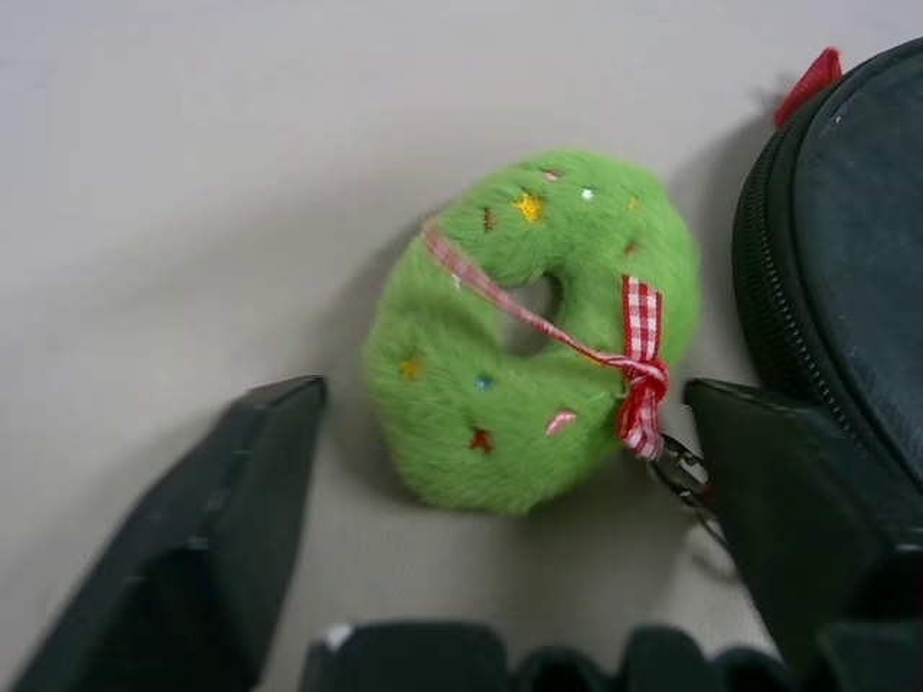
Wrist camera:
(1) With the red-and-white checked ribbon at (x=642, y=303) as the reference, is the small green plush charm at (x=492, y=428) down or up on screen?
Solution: down
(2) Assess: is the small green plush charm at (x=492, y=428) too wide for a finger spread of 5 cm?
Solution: yes
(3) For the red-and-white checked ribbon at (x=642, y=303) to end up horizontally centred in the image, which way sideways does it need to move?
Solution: left
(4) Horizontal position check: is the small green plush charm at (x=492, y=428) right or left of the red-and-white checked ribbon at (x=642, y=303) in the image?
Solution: left
